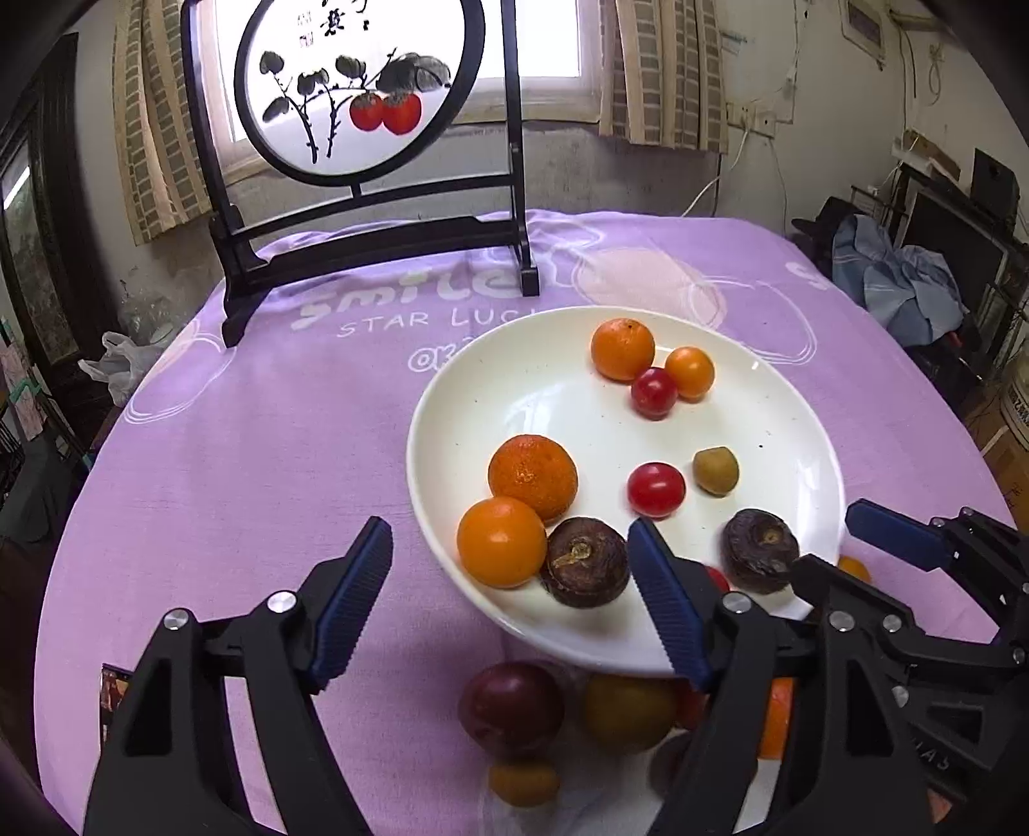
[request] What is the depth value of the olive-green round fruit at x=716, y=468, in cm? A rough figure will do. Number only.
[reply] 19
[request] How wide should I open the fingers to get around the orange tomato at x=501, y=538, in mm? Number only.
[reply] 36
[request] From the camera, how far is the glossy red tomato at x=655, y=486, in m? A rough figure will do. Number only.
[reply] 0.18
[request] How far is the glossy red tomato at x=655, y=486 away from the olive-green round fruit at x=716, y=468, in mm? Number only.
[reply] 41
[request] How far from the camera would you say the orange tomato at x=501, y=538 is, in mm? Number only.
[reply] 150
